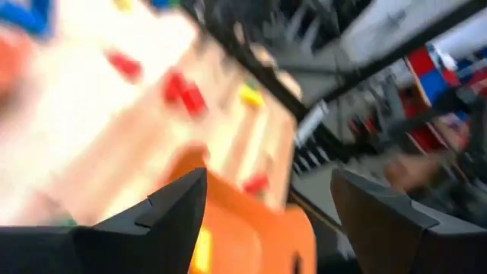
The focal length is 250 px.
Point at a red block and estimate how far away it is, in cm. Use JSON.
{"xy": [192, 96], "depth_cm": 50.3}
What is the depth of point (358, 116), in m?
3.56
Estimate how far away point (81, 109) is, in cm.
37.5
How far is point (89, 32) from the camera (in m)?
0.44
